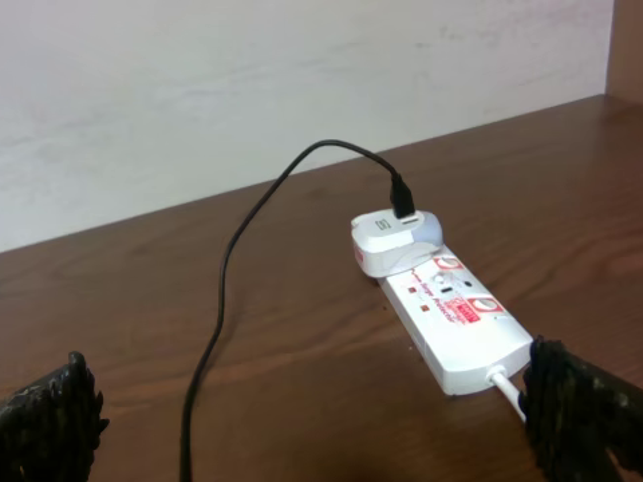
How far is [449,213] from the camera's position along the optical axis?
0.460 m

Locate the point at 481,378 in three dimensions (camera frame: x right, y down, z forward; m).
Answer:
(0.097, 0.083, 0.268)

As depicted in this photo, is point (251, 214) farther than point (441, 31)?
No

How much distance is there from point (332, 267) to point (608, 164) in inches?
12.94

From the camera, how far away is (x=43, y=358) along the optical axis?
14.88 inches

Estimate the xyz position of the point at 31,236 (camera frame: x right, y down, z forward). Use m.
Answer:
(-0.406, -0.007, 0.584)

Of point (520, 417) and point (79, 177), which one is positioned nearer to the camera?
point (520, 417)

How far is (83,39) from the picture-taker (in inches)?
19.13

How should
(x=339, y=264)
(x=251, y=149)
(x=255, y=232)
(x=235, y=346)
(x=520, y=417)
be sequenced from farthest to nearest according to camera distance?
1. (x=251, y=149)
2. (x=255, y=232)
3. (x=339, y=264)
4. (x=235, y=346)
5. (x=520, y=417)

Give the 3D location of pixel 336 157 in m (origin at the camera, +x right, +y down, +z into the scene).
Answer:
(0.021, -0.121, 0.631)

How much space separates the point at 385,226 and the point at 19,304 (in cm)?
40.7

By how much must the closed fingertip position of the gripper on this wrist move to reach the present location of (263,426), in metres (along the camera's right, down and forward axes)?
(-0.033, 0.086, 0.187)

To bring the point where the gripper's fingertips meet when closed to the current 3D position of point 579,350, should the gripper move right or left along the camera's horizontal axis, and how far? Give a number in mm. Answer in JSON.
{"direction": "right", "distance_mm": 172}

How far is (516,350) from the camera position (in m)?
0.268

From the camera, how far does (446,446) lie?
0.249 metres

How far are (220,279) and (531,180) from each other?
35.3cm

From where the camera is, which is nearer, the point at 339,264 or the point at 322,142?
the point at 339,264

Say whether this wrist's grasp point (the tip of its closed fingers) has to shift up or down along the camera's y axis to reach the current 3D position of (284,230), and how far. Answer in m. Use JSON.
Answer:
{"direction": "up", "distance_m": 0.046}

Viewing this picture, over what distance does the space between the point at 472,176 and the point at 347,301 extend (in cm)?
25.2

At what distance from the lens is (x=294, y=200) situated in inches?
21.89

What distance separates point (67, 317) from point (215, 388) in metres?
0.213

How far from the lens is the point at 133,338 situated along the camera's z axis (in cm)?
38.1

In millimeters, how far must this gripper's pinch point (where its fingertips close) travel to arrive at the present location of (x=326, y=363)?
230

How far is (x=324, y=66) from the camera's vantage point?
1.849 ft

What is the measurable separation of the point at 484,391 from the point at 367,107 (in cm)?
43.2

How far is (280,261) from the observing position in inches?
17.36

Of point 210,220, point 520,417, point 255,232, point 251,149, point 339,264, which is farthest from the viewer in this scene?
point 251,149
